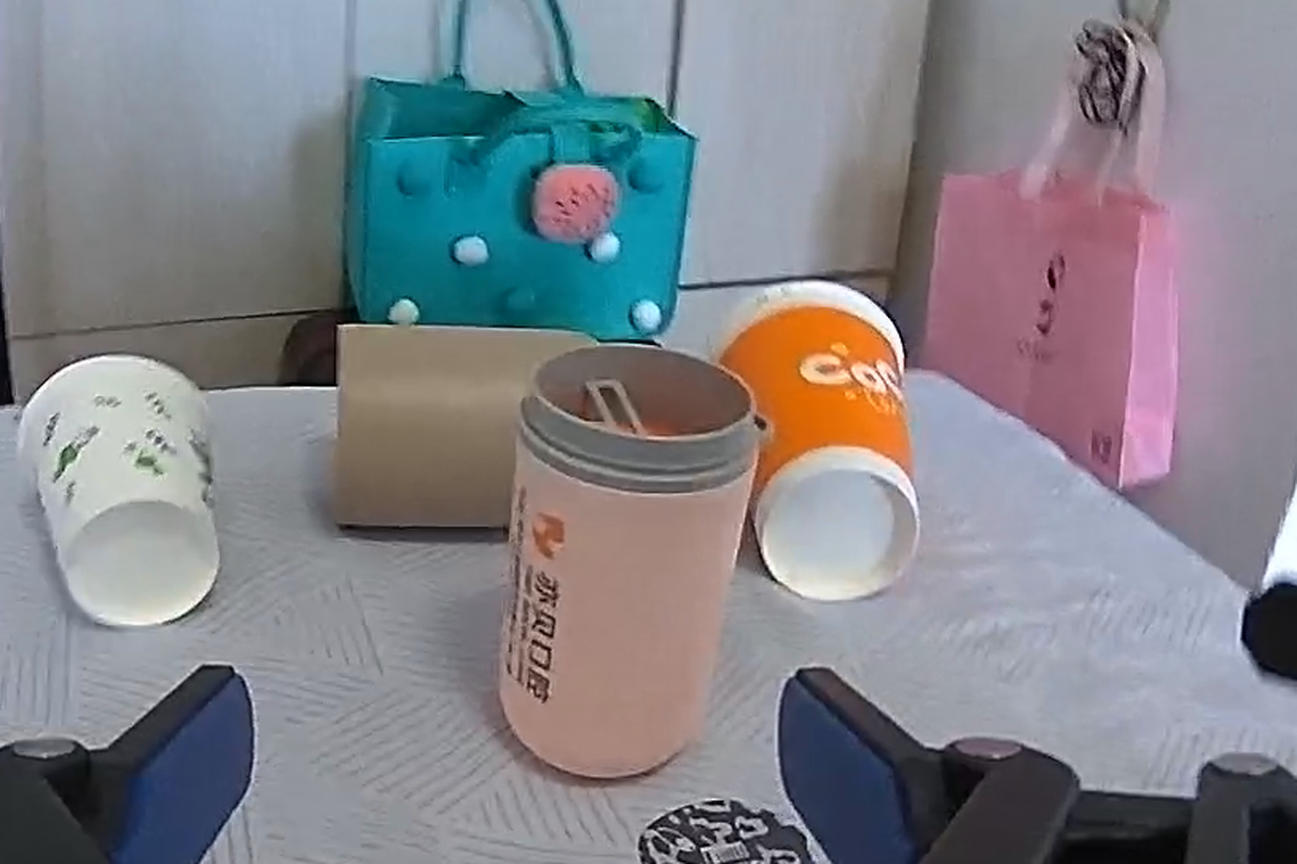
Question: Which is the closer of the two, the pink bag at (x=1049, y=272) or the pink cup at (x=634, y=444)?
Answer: the pink cup

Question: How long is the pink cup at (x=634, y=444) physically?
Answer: roughly 119 mm

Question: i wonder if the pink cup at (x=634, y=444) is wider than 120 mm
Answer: no

